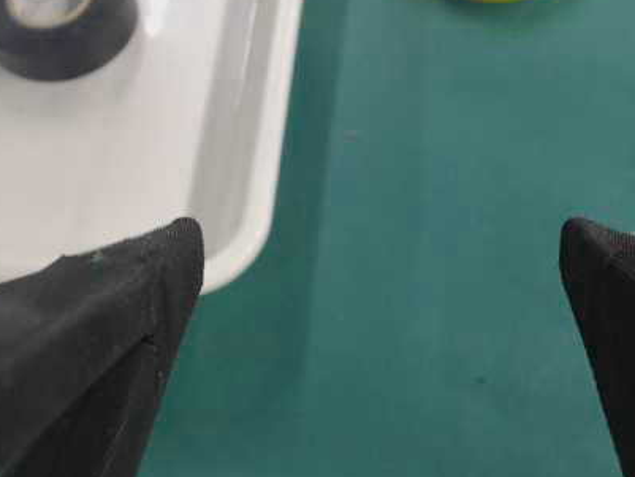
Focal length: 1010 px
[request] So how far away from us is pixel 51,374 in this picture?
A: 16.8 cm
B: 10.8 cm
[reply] B
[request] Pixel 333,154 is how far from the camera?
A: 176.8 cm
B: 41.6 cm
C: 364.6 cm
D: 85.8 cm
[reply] B
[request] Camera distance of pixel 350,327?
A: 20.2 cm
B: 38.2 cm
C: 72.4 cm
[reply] B
